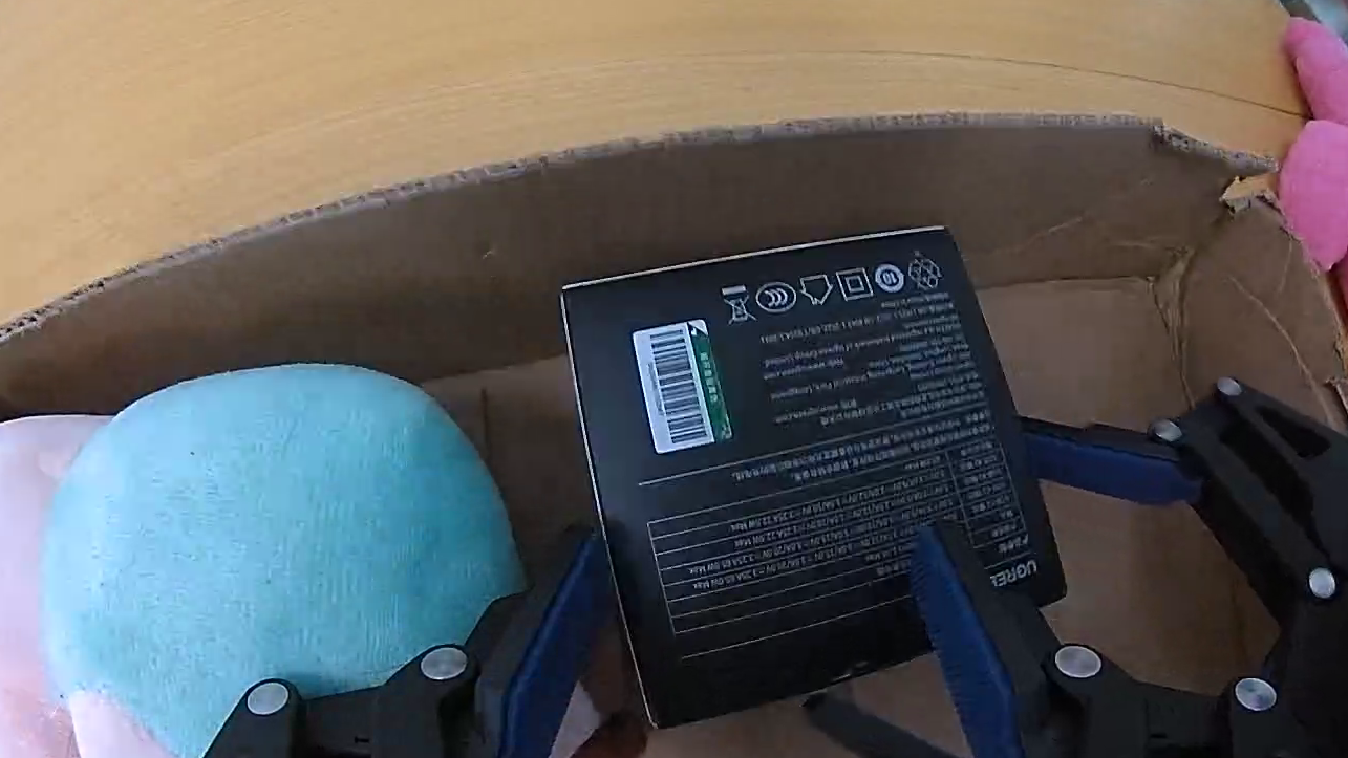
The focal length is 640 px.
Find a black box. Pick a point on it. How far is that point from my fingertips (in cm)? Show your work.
Where the fingertips would meet: pixel (760, 531), depth ≈ 13.1 cm
Black box: pixel (779, 412), depth ≈ 13.5 cm
Forward = object depth - fingertip depth = 13.5 - 13.1 = 0.4 cm
Right of the fingertips ≈ 0.4 cm
Down from the fingertips ≈ -2.5 cm
Distance = sqrt(forward^2 + right^2 + down^2) = sqrt(0.4^2 + 0.4^2 + (-2.5)^2) = 2.6 cm
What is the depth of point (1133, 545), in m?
0.191
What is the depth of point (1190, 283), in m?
0.212
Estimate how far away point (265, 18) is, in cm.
20.1
